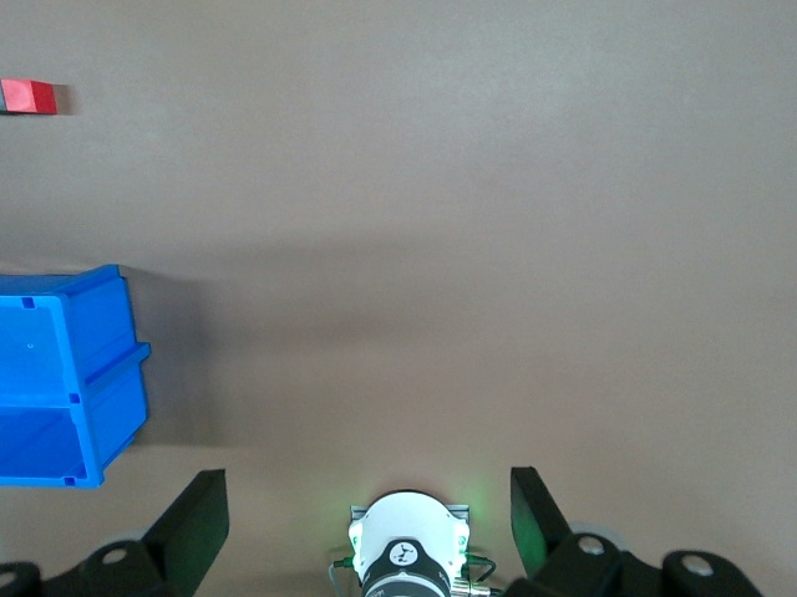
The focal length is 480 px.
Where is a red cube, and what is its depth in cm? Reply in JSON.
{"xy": [29, 96], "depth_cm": 56.7}
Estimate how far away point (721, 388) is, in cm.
66.7
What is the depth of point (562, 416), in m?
0.69
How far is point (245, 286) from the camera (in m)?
0.66
